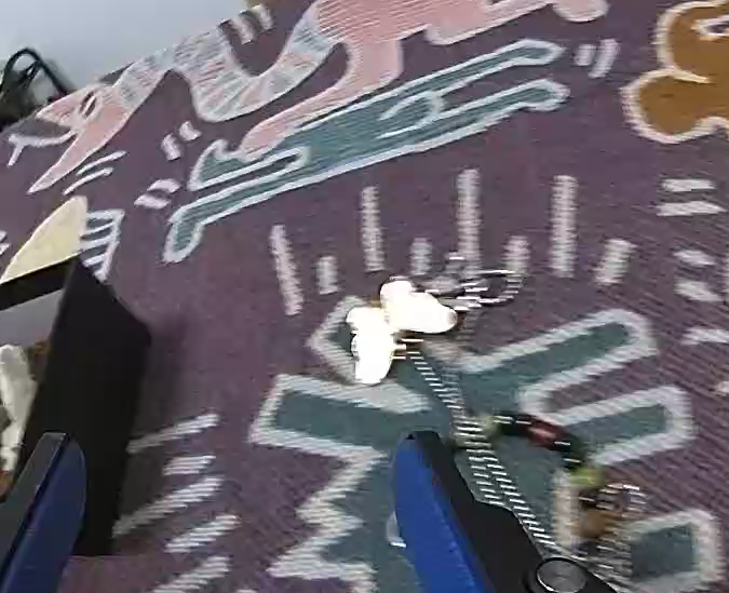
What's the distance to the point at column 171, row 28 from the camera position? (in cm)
171.1 centimeters.
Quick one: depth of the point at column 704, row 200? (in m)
0.243 meters.
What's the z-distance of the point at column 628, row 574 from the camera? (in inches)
6.9 inches.
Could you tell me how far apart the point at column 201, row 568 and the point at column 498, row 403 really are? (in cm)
12.1 centimeters.
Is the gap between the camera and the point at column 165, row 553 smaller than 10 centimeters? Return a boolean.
False
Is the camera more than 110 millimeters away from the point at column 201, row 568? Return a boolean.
True
